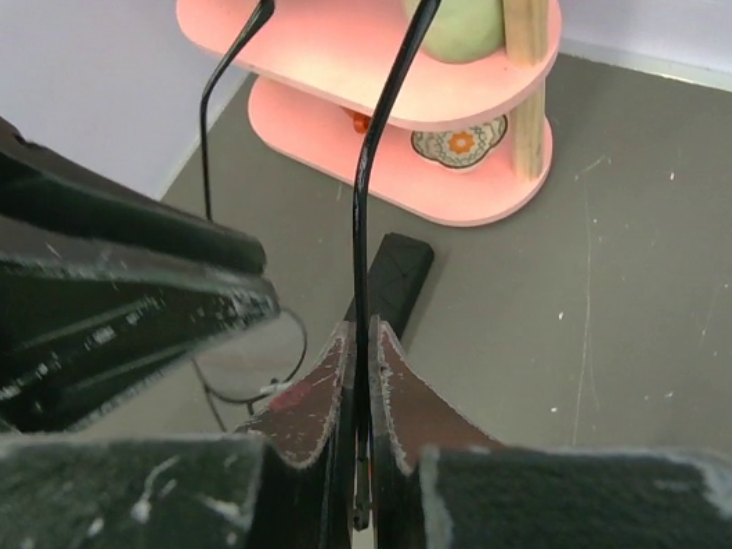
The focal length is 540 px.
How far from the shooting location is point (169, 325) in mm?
163

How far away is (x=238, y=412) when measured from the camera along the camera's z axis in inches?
22.62

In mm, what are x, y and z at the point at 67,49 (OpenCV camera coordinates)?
(-334, -252, 600)

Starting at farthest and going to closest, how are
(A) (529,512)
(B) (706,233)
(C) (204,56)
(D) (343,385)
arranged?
1. (C) (204,56)
2. (B) (706,233)
3. (D) (343,385)
4. (A) (529,512)

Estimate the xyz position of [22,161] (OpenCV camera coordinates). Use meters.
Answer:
(-0.095, -0.031, 0.150)

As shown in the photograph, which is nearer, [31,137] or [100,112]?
[31,137]

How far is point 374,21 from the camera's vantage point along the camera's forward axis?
0.461 m

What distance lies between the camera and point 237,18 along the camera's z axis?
0.515 m

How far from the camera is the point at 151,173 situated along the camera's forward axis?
29.78 inches

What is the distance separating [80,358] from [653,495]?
6.23 inches

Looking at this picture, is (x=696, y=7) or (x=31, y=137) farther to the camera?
(x=31, y=137)

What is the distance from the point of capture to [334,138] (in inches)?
25.12

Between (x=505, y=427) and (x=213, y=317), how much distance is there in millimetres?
394

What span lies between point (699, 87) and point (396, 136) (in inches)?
13.11

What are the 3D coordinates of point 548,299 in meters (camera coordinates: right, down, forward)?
(0.179, 0.024, 0.529)

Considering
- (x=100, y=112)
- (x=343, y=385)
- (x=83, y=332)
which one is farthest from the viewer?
(x=100, y=112)

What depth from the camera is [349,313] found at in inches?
22.86

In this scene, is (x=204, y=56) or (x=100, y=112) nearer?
(x=100, y=112)

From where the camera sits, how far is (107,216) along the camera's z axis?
164 mm

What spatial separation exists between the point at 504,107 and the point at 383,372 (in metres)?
0.346

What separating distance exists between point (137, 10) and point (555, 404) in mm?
648

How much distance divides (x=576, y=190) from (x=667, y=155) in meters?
0.099

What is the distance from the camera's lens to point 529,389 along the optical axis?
1.652ft
